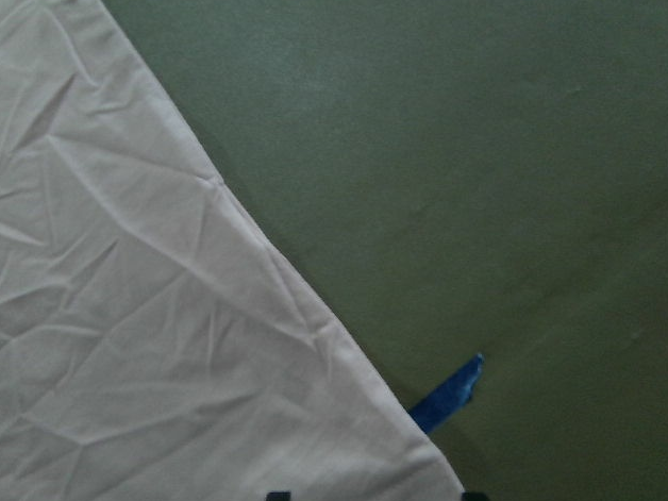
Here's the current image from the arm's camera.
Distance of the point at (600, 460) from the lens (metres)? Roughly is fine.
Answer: Around 0.16 metres.
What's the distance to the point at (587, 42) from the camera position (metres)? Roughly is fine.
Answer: Around 0.19 metres.
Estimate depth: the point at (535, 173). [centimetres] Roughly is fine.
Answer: Around 18 centimetres.
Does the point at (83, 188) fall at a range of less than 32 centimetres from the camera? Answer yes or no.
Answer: Yes.
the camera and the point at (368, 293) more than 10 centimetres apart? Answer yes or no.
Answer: Yes.
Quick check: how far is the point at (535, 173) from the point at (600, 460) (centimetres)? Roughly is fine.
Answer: Around 10 centimetres.
